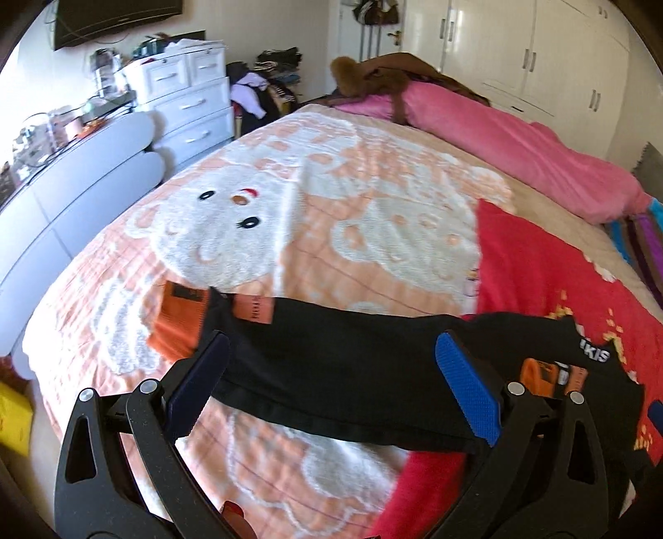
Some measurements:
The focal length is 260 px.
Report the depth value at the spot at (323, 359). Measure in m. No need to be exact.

It's roughly 0.22 metres from the lens.

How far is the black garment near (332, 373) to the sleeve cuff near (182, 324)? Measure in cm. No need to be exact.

I get 14 centimetres.

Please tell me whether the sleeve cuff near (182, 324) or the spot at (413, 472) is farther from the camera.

The sleeve cuff near (182, 324) is the farther one.

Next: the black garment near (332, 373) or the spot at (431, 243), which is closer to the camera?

The nearer one is the black garment near (332, 373).

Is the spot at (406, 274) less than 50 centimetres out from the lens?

yep

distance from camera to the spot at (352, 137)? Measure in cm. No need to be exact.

60 centimetres, roughly.

